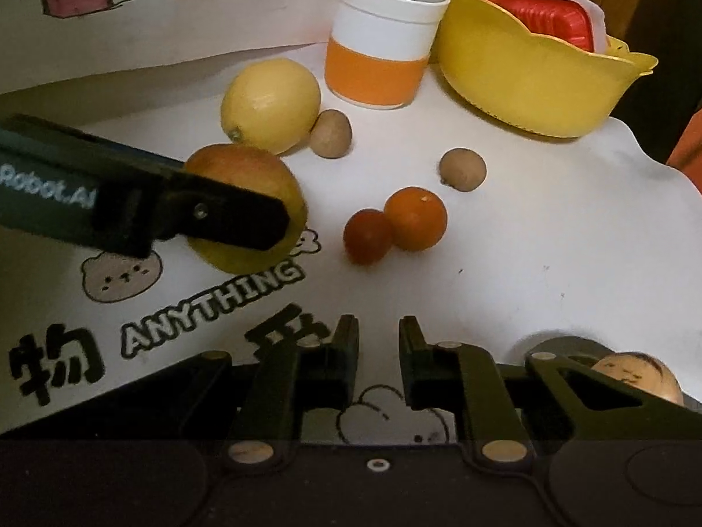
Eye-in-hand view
Scanning the photo from the right edge inward, does the mango show up later than the red tomato @ (368, 236)? Answer: yes
If the white-and-orange jar were picked up and set down right beside the red tomato @ (368, 236), would it have moved mostly away from the camera or toward the camera? Answer: toward the camera
Which sits closer to the frame's right border: the mango or the red tomato @ (368, 236)? Answer: the red tomato
If a marble started at the yellow bowl @ (525, 84) and rolled straight toward the right edge of the photo, would it cross the photo's centre line? Answer: no
If the image were displayed upside down on a monitor, which of the red tomato @ (368, 236) or the white-and-orange jar would a viewer see further down the screen? Answer: the white-and-orange jar
Suppose two copies of the yellow bowl @ (525, 84) slid sideways at the same speed in opposite directions. Which way, right or left, is the one that exits the photo first going? Answer: right
